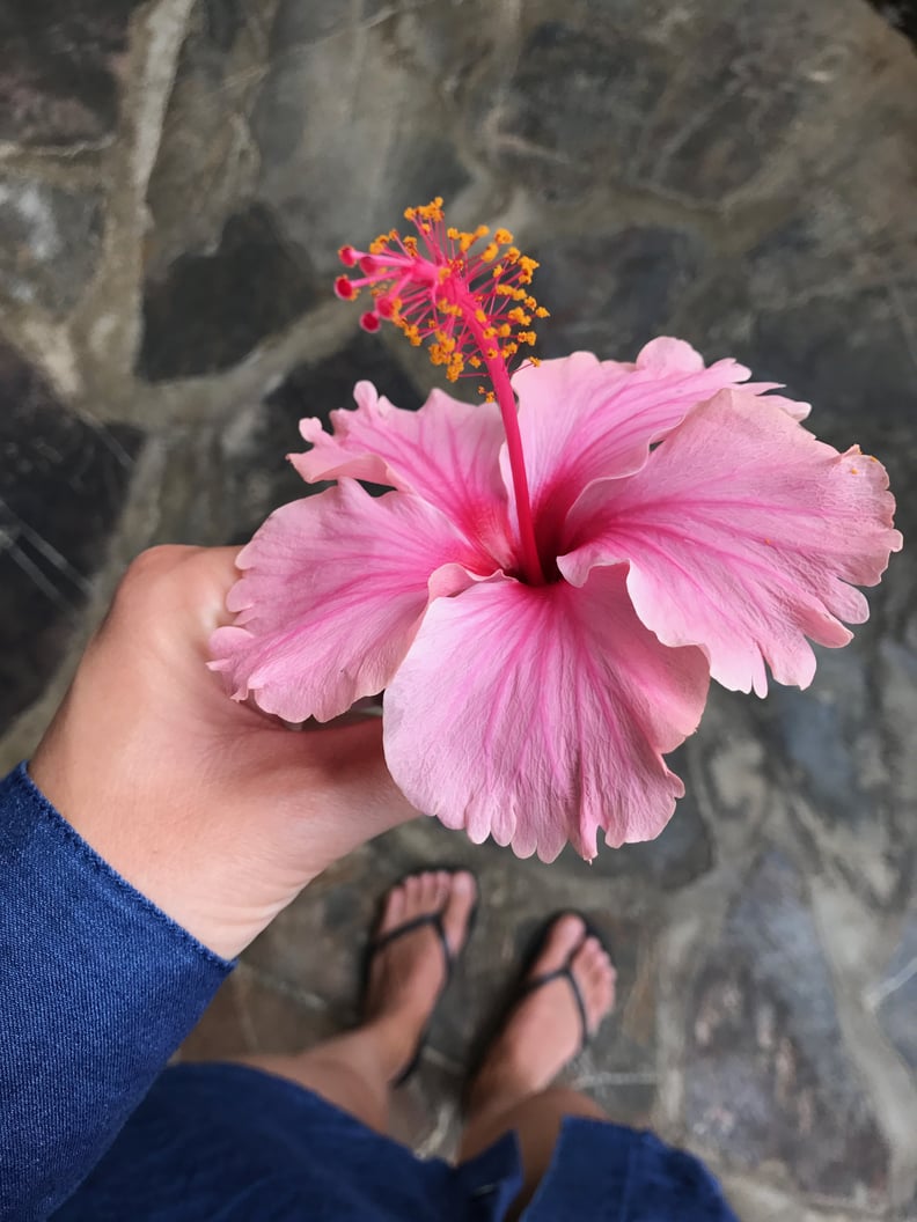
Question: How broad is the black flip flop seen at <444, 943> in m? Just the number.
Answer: 0.09

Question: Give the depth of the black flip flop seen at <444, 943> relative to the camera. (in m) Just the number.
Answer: 1.29

